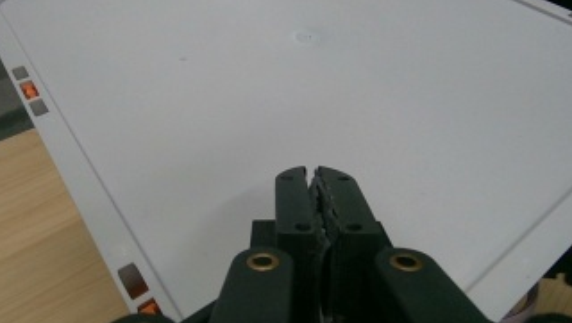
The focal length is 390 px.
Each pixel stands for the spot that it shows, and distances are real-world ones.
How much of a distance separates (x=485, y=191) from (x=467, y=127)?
3.0cm

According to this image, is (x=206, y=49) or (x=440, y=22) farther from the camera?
(x=440, y=22)

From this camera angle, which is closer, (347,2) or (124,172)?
(124,172)

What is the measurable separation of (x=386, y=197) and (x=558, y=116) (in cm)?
8.4

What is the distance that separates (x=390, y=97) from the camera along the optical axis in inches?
6.11

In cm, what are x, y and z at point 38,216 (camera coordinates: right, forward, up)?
(-20.1, 30.3, -4.5)

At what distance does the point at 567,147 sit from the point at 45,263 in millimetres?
319

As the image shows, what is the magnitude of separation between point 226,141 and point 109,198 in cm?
4.2

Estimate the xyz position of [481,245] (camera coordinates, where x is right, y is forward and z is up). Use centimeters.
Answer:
(5.5, 11.0, -2.4)

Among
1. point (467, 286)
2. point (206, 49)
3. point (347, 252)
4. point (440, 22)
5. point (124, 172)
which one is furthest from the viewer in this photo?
point (440, 22)

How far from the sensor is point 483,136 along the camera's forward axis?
0.466ft

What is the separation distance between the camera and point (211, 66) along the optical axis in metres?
0.162

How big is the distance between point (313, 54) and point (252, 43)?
2.8cm

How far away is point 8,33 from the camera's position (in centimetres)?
16.8

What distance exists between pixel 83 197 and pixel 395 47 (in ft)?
0.471

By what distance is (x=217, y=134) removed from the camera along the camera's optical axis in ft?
0.442

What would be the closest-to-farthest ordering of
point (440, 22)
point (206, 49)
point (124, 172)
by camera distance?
point (124, 172) < point (206, 49) < point (440, 22)

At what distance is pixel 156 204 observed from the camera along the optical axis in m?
0.112

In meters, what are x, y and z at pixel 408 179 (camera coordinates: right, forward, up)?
(0.039, 0.126, -0.006)

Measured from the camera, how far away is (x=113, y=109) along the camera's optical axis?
0.140m

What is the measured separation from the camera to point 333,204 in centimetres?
8.4

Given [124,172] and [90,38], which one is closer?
[124,172]

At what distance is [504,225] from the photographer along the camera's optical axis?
115 millimetres
